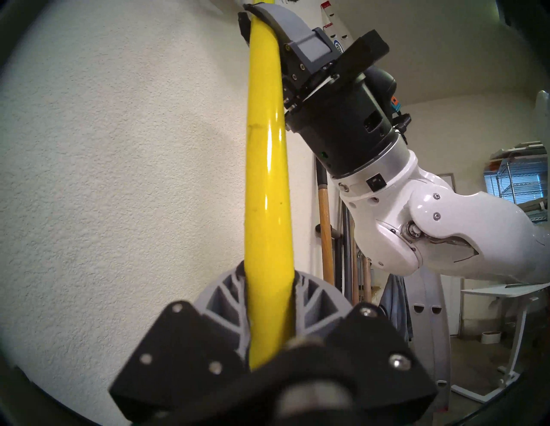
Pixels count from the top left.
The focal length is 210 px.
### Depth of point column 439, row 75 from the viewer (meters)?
2.15 meters

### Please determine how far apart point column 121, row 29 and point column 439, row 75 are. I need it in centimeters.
335 centimeters

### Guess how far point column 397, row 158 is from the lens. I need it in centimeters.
17 centimeters

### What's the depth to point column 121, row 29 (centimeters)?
23 centimeters

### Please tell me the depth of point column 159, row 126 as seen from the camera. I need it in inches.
11 inches

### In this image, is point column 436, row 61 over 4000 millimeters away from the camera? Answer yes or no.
no

